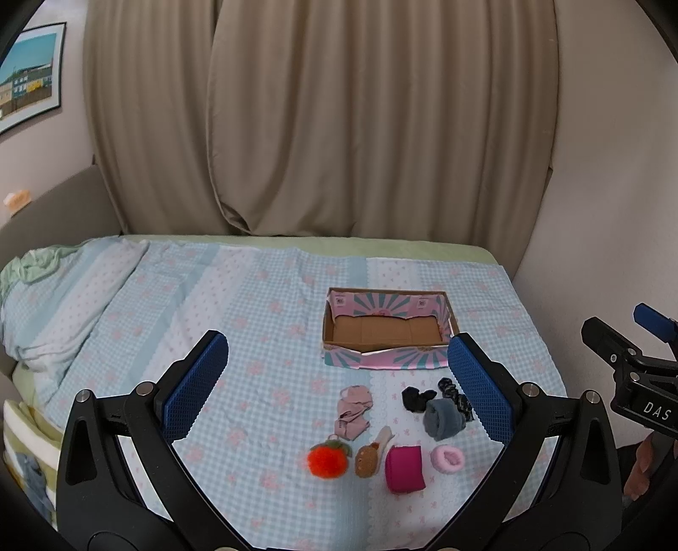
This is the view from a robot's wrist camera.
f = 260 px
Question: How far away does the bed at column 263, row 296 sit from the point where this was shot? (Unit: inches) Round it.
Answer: The depth is 31 in.

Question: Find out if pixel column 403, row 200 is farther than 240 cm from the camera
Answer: No

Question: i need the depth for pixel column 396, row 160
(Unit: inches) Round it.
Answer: About 36 in.

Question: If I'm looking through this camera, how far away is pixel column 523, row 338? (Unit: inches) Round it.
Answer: Maybe 25 in.

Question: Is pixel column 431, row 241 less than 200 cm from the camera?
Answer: Yes

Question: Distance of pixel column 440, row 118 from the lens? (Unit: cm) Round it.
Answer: 78 cm from the camera.

